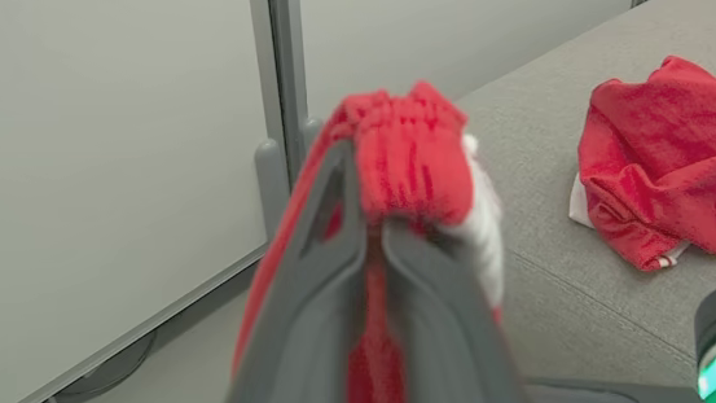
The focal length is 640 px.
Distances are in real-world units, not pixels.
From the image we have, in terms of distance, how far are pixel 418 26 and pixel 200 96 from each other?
1.280 feet

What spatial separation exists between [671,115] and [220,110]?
51.6 centimetres

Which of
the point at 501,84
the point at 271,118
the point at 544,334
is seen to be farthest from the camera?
the point at 271,118

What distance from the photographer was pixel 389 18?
910 mm

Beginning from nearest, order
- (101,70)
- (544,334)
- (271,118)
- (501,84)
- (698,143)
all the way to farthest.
(698,143) → (544,334) → (101,70) → (501,84) → (271,118)

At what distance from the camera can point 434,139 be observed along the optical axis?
0.088m

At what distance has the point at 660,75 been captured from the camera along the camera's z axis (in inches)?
17.95

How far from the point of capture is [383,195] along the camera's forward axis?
0.083 metres

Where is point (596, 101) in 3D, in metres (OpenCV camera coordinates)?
(0.193, -0.080, 0.492)

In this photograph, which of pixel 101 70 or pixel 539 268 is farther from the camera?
pixel 101 70

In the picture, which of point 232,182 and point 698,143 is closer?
point 698,143

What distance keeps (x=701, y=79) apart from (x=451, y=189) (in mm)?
445

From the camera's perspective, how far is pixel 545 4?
3.988ft

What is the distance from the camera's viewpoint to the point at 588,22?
1.386m

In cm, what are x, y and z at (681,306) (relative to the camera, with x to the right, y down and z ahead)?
(22.3, 7.2, 43.3)

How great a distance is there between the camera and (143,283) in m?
0.803

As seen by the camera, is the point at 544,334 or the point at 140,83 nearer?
the point at 544,334

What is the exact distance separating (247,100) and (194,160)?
0.099m

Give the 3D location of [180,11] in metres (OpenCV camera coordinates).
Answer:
(-0.193, -0.208, 0.675)

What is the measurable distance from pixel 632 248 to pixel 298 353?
1.431 feet

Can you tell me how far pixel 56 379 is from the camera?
2.531 feet

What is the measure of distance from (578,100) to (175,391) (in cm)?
61.1

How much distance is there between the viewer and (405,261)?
0.078 metres
